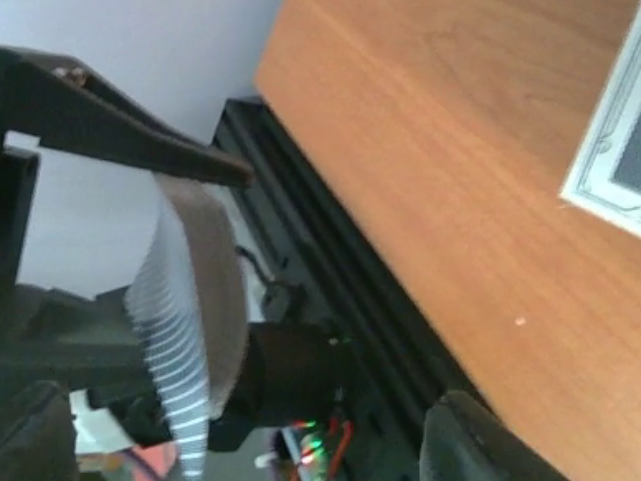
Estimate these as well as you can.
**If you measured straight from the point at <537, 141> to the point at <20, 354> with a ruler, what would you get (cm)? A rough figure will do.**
23 cm

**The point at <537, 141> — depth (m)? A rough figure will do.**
0.30 m

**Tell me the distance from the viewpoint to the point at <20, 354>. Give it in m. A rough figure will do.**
0.18 m

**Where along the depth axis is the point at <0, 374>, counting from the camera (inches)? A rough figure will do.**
7 in

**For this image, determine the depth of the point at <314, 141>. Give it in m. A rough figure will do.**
0.46 m

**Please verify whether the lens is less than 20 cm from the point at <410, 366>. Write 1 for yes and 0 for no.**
0

